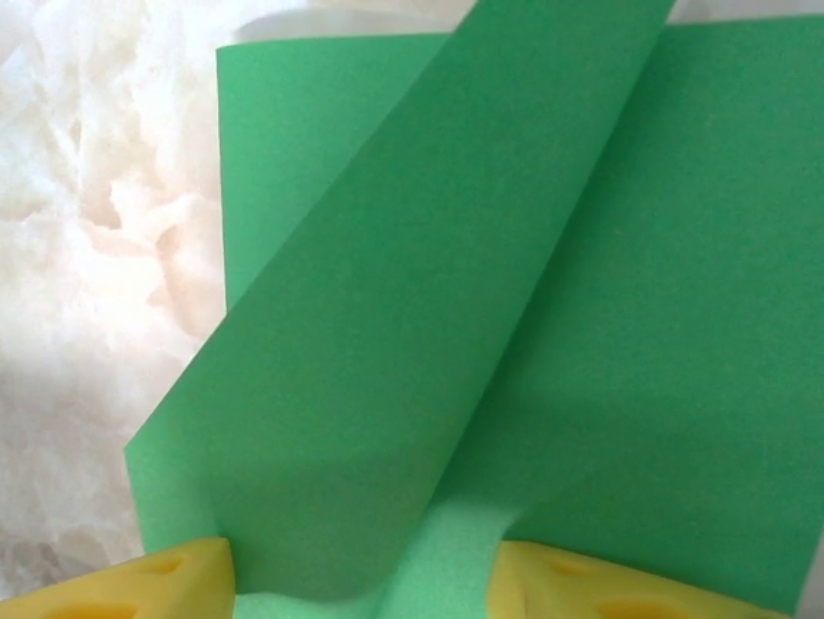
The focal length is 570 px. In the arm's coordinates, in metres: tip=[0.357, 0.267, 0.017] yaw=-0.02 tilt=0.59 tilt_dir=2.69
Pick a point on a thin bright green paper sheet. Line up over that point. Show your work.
Thin bright green paper sheet: at (646, 430)
Spot straight below the gripper: (369, 564)
Error right in the picture ≈ 0.038 m
Error up in the picture ≈ 0.028 m
Picture right, in the arm's axes = (cos(yaw), sin(yaw)) = (cos(-0.02), sin(-0.02)) = (1.000, -0.020)
Picture up, in the arm's axes = (-sin(yaw), cos(yaw)) = (0.020, 1.000)
Move = error right * picture right + error up * picture up = 0.038 * (1.000, -0.020) + 0.028 * (0.020, 1.000) = (0.039, 0.027) m
New position = tip + move = (0.357, 0.267) + (0.039, 0.027) = (0.396, 0.294) m
Distance to move = sqrt(0.039^2 + 0.027^2) = 0.047 m
Lined up to begin with (within 0.02 m)? 0.047 >= 0.02, so no
